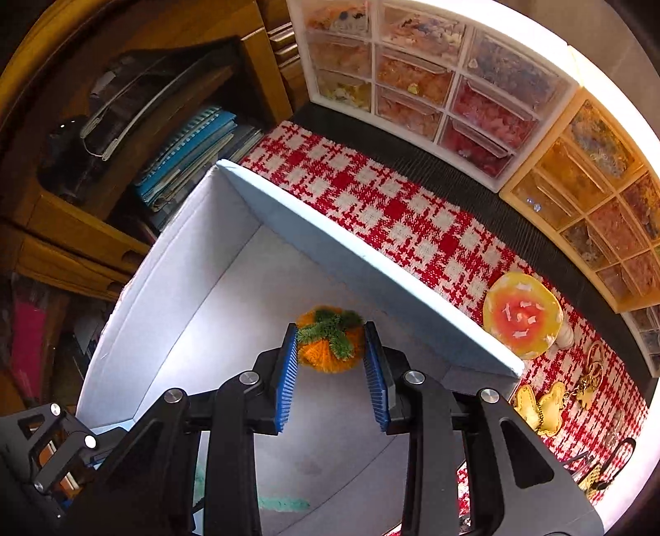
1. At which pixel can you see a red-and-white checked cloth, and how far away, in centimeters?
(371, 198), 16.4 centimeters
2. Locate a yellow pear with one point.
No yellow pear in view, so I can't say.
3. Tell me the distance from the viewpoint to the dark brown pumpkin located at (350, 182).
This image doesn't seem to have a dark brown pumpkin in it.
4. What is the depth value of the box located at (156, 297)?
11.2 centimeters
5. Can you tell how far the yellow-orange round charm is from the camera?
11.0 centimeters
